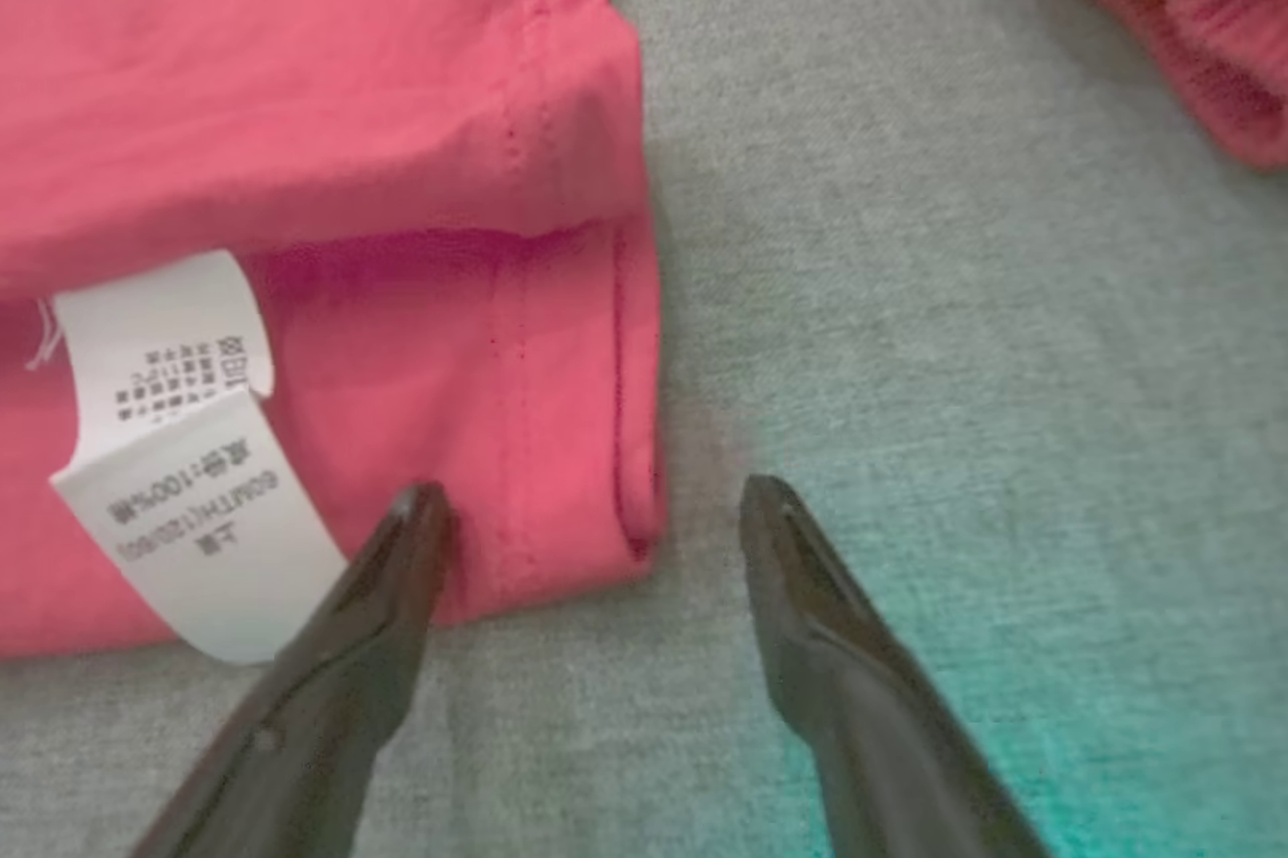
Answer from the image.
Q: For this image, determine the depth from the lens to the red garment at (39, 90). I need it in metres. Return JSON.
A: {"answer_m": 0.171}
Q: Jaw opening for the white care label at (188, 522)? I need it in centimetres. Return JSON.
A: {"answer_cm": 2.5}
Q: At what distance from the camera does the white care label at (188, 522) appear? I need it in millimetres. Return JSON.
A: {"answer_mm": 92}
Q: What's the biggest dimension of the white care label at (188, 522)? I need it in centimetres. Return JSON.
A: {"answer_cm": 5.6}
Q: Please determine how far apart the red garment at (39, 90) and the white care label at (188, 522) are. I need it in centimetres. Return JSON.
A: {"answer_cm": 14.0}
